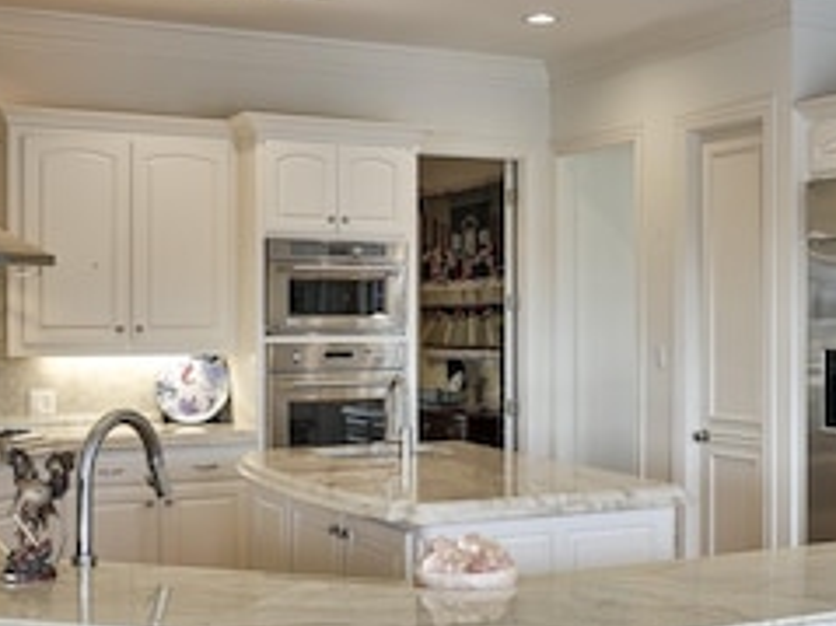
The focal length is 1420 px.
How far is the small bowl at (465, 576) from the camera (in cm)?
233.8
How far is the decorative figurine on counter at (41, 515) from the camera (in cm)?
239.3
